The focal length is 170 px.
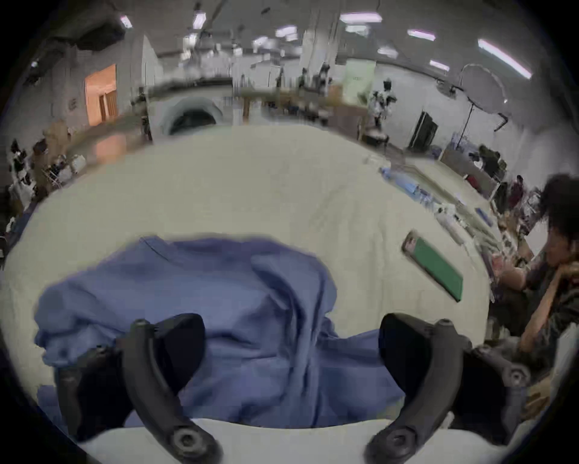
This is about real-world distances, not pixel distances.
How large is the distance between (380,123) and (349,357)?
4230 millimetres

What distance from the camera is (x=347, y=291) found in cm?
18.9

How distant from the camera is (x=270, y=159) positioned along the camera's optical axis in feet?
1.287

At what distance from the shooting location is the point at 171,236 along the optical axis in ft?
0.661

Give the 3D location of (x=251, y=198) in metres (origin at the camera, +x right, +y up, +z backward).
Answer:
(-0.064, 0.057, -0.279)

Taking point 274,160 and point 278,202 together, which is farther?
point 274,160

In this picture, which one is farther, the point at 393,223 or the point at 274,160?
the point at 274,160

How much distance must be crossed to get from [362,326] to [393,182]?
1.460 feet

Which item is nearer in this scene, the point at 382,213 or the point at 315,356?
the point at 315,356

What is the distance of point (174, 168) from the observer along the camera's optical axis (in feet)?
1.072

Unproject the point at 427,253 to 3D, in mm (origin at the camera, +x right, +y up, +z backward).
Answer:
(252, -39, -250)

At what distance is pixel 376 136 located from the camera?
115.12 inches

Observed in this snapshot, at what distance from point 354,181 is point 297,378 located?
0.398 m

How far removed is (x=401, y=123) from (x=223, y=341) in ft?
15.776

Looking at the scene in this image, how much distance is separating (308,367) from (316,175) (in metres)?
0.355

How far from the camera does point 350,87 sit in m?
3.240

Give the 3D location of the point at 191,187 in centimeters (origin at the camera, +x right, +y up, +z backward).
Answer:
(-18.5, 8.4, -28.1)

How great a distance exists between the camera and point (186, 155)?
0.383 metres

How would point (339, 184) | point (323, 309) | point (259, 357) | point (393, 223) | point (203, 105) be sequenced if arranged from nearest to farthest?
1. point (259, 357)
2. point (323, 309)
3. point (393, 223)
4. point (339, 184)
5. point (203, 105)

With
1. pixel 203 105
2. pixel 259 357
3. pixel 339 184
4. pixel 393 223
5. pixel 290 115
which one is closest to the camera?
pixel 259 357

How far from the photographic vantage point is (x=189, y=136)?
1.648ft

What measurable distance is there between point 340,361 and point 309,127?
2.852 ft

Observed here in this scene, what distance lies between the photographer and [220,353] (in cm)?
12.1
